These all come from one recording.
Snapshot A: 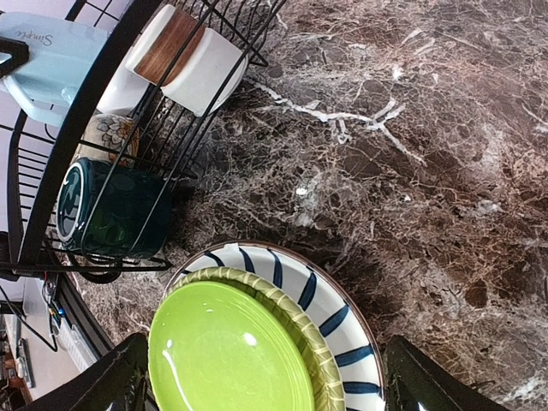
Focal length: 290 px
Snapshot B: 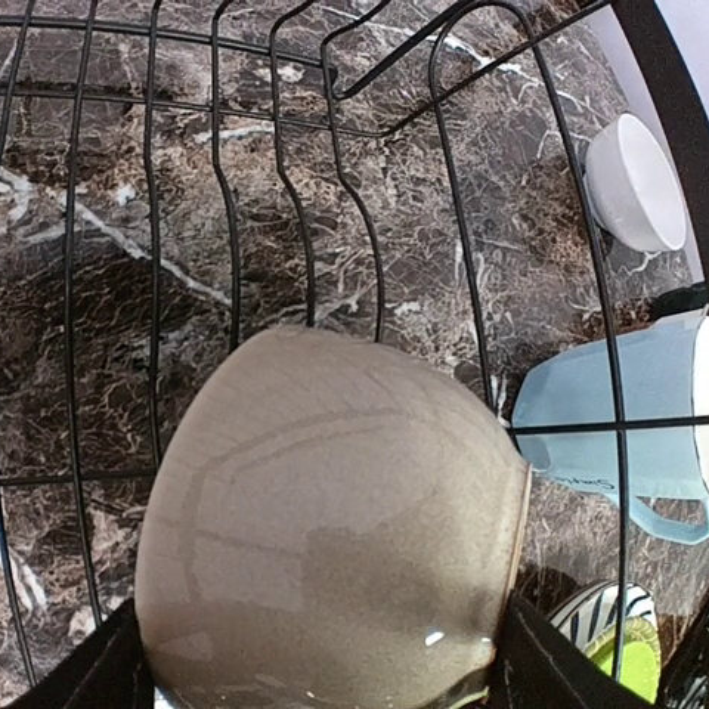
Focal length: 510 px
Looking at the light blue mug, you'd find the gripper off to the left in this shot.
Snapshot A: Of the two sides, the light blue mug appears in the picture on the left.
